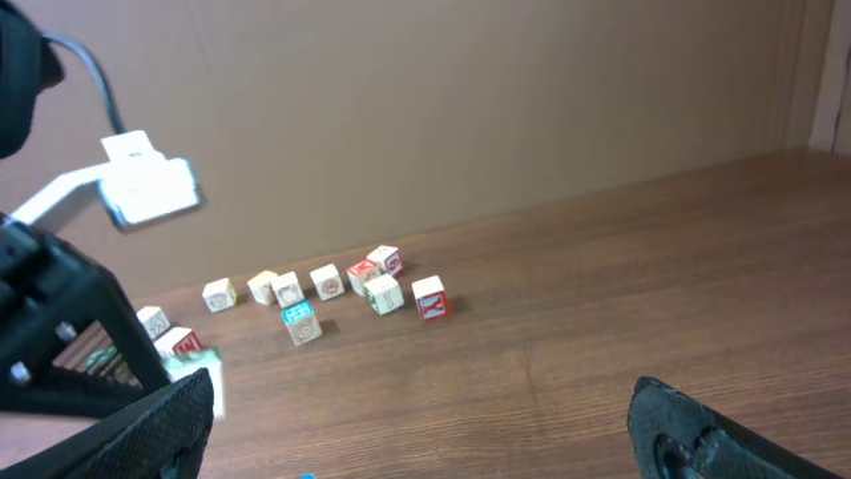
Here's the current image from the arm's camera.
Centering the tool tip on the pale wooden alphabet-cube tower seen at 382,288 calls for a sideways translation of 4 cm to the left.
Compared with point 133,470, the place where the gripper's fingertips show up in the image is higher.
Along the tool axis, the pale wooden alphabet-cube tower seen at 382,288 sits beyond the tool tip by 33 cm.
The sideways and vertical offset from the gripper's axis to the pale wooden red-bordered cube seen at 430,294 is 1 cm to the right and 16 cm down.
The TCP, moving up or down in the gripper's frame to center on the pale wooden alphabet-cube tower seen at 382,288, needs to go 17 cm down.
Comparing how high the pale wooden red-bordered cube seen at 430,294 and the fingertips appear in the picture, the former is higher.
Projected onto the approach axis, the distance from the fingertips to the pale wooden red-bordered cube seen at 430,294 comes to 30 cm.
